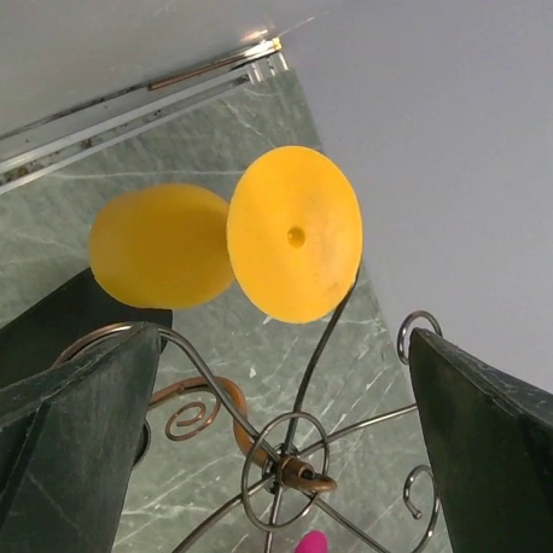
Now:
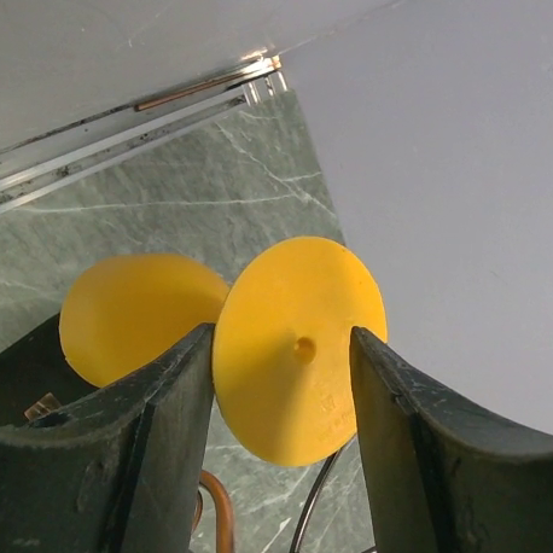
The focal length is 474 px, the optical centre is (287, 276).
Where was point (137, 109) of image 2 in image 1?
[150, 88]
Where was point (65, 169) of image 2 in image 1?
[89, 142]
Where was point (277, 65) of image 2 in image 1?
[277, 47]
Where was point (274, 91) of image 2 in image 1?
[276, 70]
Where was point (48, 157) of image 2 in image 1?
[73, 131]
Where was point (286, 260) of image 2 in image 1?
[278, 159]
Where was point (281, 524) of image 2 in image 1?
hidden
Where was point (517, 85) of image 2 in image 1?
[495, 50]
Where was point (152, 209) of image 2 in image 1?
[167, 177]
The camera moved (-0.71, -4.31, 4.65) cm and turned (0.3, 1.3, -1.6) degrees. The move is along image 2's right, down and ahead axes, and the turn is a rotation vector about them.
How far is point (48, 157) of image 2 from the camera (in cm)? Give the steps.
In image 1: (73, 131)
Lens distortion: small
Without the rotation = (73, 131) rotated by (-0.3, -1.3, 1.6) degrees = (64, 126)
Disparity in y = 126 - 157 = -31 px
Pixels from centre = 126 - 276 = -150 px
Depth = (focal length × move down - pixels from centre × move ahead) / disparity = (474 × (-4.31) - (-150) × 4.65) / (-31) = (-2042.94 - (-697.5)) / (-31) = -1345.44 / (-31) = 43.4 cm
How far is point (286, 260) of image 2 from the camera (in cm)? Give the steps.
In image 1: (278, 159)
Lens distortion: small
Without the rotation = (278, 159) rotated by (-0.3, -1.3, 1.6) degrees = (270, 161)
Disparity in y = 161 - 260 = -99 px
Pixels from centre = 161 - 276 = -115 px
Depth = (focal length × move down - pixels from centre × move ahead) / disparity = (474 × (-4.31) - (-115) × 4.65) / (-99) = (-2042.94 - (-534.75)) / (-99) = -1508.19 / (-99) = 15.2 cm
